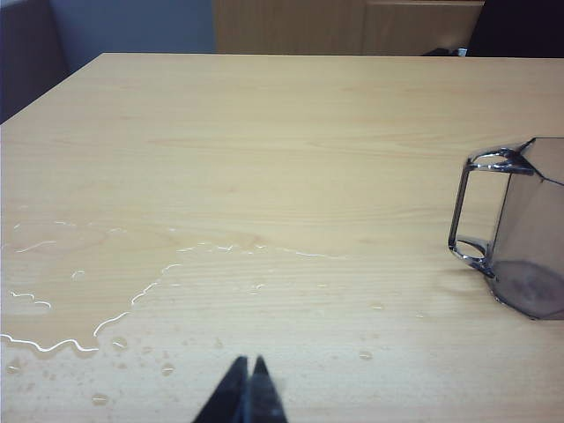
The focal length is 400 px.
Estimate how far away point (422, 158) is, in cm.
46.4
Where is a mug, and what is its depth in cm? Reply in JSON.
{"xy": [520, 233], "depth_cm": 25.0}
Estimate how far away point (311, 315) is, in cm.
27.3
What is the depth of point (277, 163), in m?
0.451
